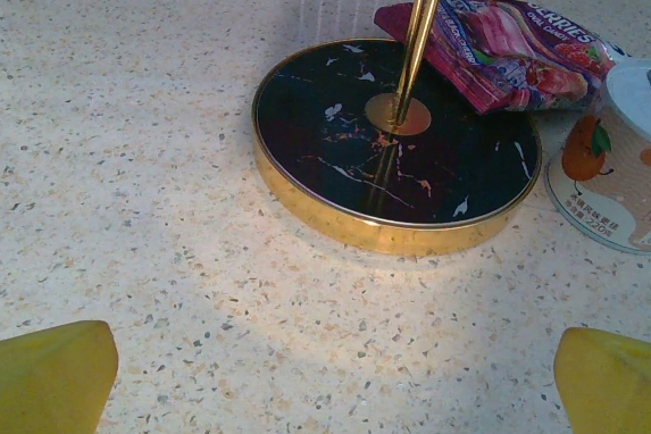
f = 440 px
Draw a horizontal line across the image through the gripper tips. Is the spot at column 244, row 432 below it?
Yes.
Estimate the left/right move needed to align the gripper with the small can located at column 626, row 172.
Right by 12.8 centimetres.
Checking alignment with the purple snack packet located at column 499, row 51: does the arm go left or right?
Right.
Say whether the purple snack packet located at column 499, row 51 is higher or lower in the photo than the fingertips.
Higher.
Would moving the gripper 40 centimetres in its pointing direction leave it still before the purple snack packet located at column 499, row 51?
No.
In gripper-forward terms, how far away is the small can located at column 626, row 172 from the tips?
11.0 centimetres.
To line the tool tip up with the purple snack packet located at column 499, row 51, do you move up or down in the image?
Up.
